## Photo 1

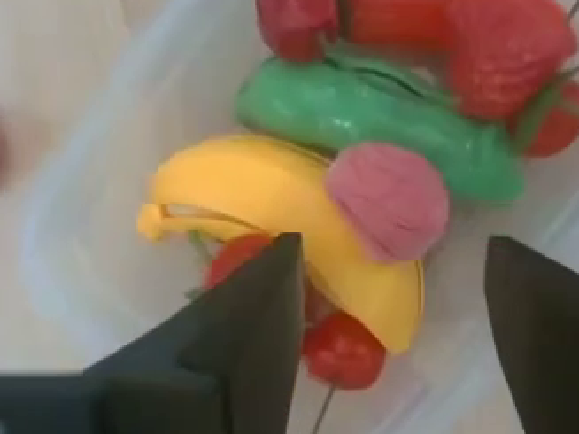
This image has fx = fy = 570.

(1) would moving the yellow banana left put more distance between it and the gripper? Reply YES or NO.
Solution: YES
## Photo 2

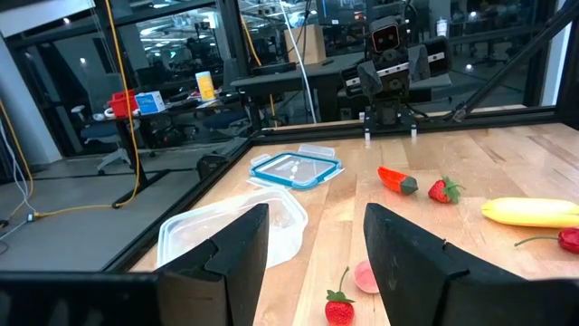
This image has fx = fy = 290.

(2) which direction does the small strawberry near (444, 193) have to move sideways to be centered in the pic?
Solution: left
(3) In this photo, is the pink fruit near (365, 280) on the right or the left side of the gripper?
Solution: right
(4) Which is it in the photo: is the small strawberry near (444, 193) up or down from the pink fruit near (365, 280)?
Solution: up
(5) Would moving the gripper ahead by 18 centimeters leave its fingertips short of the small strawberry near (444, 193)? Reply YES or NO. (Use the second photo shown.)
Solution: YES
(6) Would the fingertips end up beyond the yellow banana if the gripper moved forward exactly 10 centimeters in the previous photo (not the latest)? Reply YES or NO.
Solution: YES
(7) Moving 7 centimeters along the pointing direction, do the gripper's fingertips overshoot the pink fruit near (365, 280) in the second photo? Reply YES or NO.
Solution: NO
